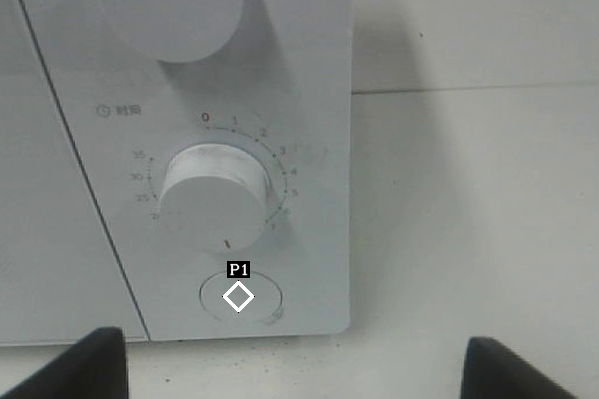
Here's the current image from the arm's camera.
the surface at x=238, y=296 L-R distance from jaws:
Left: 0.02 meters.
